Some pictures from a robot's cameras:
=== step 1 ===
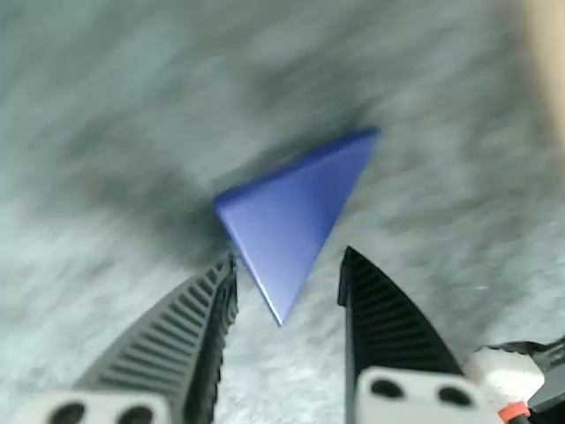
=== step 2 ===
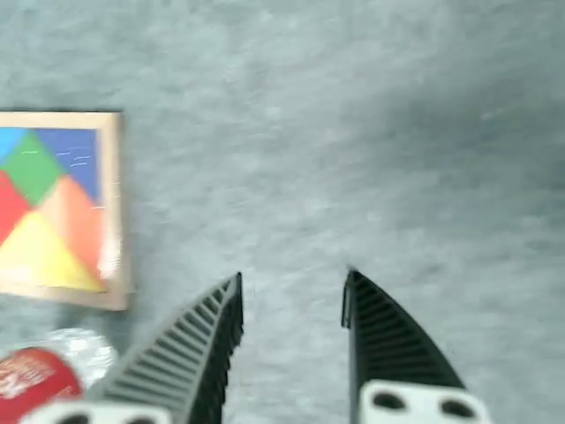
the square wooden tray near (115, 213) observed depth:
0.234 meters.
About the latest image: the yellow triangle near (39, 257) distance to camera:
0.253 meters.
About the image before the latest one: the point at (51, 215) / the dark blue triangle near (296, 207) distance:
0.069 meters.
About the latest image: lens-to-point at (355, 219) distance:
0.207 meters.
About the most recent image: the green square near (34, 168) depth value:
0.242 meters.
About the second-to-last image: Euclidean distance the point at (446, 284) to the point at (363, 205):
0.078 meters.
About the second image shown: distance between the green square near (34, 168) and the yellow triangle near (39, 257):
0.056 meters.
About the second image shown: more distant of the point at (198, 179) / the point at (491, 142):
The point at (198, 179).
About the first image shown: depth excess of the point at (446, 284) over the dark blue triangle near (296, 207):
0.068 meters.
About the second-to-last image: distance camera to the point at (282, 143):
0.114 meters.
